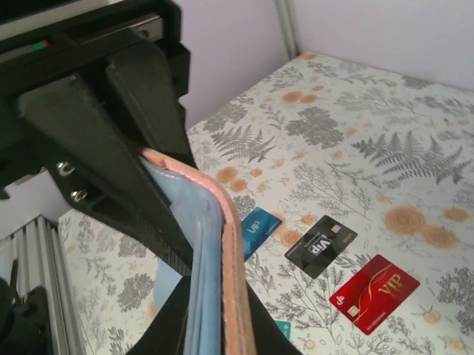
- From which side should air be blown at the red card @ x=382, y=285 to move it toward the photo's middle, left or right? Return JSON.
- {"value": "right"}
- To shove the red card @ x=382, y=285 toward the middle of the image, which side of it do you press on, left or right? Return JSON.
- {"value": "right"}
